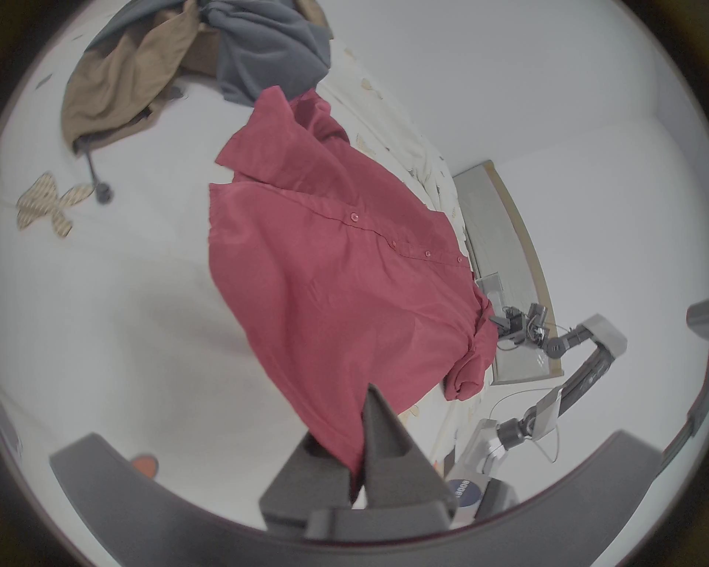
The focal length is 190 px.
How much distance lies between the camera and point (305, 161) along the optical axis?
16.9cm

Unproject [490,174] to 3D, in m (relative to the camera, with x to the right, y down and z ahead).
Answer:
(0.989, -0.795, 1.083)

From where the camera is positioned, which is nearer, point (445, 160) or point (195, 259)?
point (195, 259)

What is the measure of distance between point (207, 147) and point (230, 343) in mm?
182

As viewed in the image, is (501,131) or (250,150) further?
(501,131)

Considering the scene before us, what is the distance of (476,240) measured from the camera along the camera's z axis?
1113 mm

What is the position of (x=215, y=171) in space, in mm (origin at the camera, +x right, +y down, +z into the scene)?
(-126, -102, 134)

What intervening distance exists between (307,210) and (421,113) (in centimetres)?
113.5

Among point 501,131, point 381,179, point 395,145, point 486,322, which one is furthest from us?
point 501,131

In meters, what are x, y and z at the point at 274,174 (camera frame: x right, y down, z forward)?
(-0.076, -0.104, 0.158)

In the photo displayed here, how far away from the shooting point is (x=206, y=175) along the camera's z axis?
128mm

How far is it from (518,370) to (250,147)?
4.501 feet

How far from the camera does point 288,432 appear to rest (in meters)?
0.126

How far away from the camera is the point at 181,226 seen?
0.108 meters

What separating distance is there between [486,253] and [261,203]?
1.297 m

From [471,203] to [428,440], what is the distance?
1.410 m

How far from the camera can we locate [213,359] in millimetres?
107

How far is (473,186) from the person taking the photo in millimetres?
1156

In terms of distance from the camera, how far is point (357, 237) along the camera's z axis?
0.226m

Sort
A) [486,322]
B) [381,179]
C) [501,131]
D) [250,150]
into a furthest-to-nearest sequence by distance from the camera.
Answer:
[501,131], [486,322], [381,179], [250,150]

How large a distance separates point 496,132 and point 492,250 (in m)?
0.805

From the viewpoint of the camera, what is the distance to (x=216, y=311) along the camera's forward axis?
0.385ft

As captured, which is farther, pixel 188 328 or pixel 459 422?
pixel 459 422
